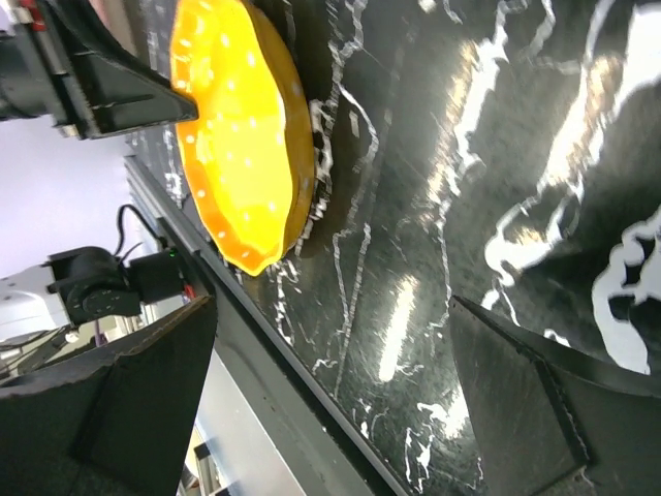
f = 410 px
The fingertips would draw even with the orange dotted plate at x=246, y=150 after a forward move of 17.1 cm.
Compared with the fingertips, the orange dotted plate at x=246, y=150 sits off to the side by 6.3 cm left.
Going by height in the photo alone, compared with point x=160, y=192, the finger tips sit lower.
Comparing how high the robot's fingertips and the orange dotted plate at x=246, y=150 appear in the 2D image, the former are lower.
